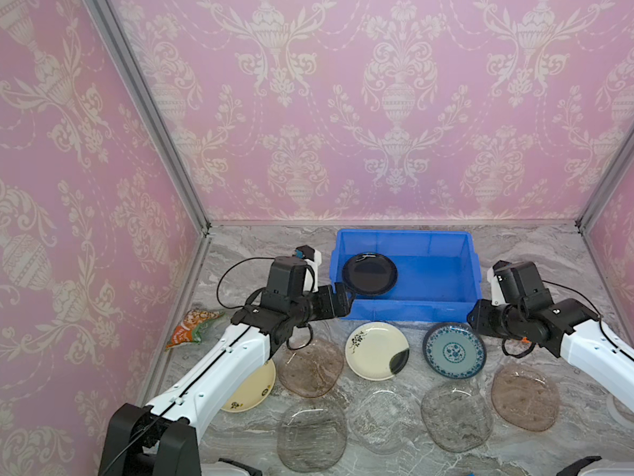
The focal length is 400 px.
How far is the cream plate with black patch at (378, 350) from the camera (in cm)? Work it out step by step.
Edges: (345, 350), (410, 350)
True size ~ 15.7 cm
Size in pixels = 410 - 345 = 65 px
Depth = focal length * true size / size in pixels = 400 * 15.7 / 65 = 96.6 cm
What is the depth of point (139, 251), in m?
0.955
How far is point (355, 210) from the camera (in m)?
1.238
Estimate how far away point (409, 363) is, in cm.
94.2
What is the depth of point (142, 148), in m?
0.969
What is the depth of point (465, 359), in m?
0.947
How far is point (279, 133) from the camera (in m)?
1.035
